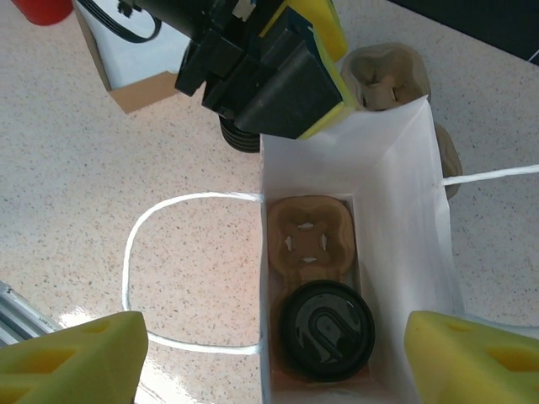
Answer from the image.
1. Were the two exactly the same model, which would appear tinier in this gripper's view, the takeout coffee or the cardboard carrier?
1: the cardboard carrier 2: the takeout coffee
1: the cardboard carrier
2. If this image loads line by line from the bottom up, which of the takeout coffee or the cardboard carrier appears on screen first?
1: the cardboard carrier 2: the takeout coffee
2: the takeout coffee
